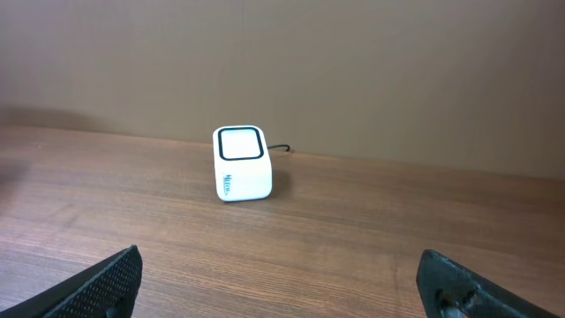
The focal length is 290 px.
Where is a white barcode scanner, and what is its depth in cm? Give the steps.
Pixel: (242, 160)
Edges: (214, 165), (270, 161)
Size in pixels = √((270 − 214)² + (165 − 161)²) = 56 px
Physical size ≈ 9.0 cm
Distance = focal length × physical size ÷ size in pixels = 290 × 9.0 ÷ 56 = 46.6 cm
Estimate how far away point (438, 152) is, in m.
0.595
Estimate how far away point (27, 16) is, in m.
0.652
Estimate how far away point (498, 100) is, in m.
0.531
